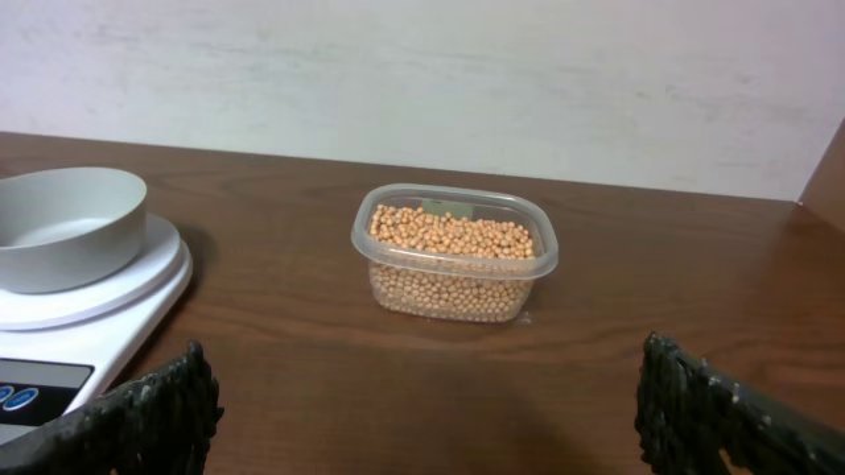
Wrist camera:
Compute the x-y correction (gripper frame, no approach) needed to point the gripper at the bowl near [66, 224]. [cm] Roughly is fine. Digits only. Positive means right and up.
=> [-29, -6]
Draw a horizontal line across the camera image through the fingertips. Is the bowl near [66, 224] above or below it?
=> above
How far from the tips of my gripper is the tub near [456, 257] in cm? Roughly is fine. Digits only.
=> 21
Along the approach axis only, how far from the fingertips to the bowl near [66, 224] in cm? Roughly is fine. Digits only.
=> 24
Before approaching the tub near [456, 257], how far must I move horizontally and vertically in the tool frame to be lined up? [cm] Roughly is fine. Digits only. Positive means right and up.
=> [3, -7]
